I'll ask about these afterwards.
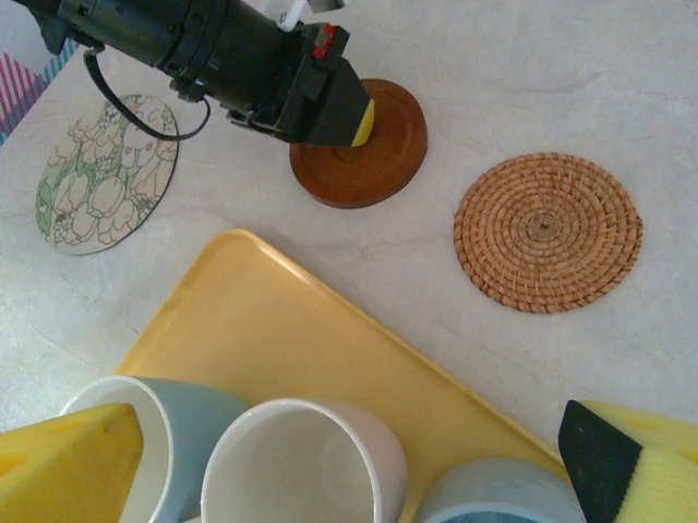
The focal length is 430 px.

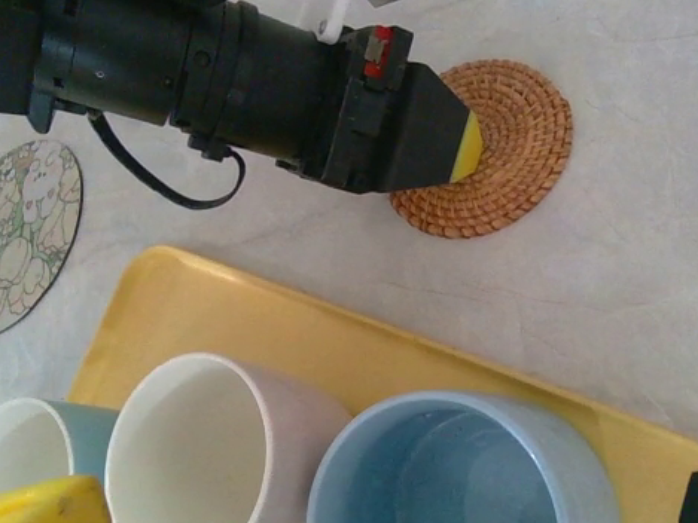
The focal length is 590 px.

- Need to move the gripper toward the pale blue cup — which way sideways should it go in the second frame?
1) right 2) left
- 1)
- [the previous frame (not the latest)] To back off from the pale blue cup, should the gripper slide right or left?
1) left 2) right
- 2)
